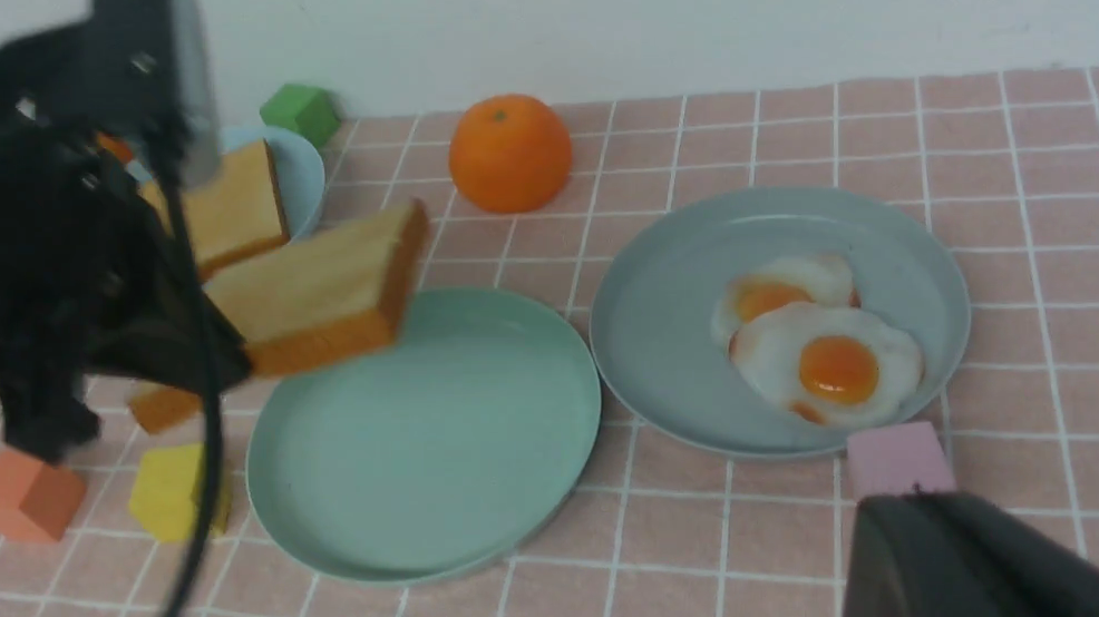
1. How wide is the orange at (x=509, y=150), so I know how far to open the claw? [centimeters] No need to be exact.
Best guess: 8 cm.
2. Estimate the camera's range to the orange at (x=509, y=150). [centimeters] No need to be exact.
59 cm or so.
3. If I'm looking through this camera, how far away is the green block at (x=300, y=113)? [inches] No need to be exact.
It's about 28 in away.
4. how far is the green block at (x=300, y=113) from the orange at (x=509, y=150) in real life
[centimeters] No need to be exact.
Roughly 20 cm.
